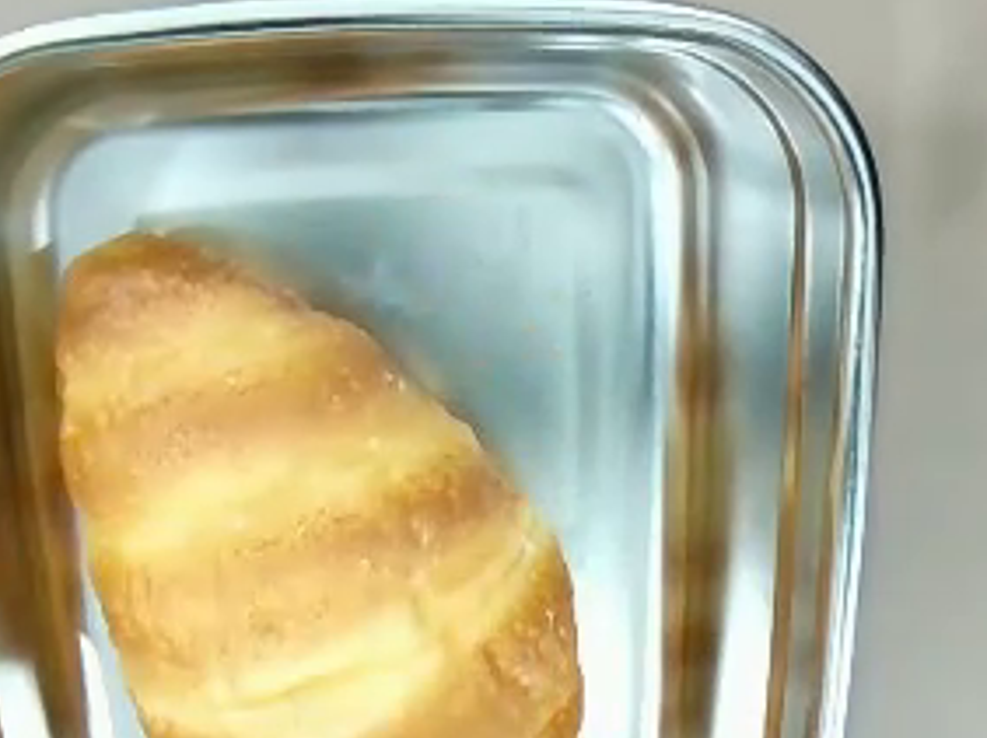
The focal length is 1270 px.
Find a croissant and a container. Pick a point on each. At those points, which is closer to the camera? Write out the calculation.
Croissant: pixel (337, 599), depth ≈ 16.7 cm
Container: pixel (593, 211), depth ≈ 20.3 cm
Compare the depths: 16.7 < 20.3
Closer: croissant
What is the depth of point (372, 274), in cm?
20.2
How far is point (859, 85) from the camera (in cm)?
20.6
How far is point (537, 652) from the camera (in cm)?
18.4
